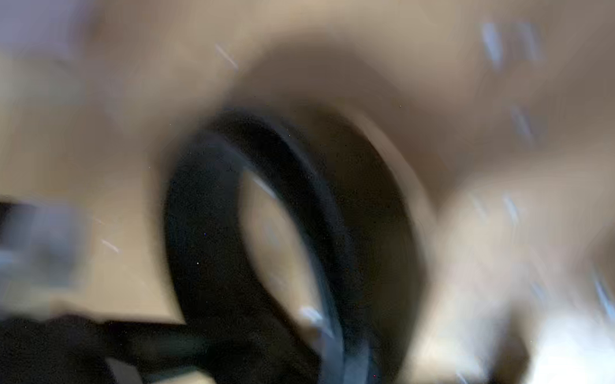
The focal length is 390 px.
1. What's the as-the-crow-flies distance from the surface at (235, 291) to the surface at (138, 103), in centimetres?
12.5
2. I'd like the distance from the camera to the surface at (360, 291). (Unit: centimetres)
11.4
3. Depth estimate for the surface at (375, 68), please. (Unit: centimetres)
14.5
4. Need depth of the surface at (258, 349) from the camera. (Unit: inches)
7.1
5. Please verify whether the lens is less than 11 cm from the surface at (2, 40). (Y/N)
N
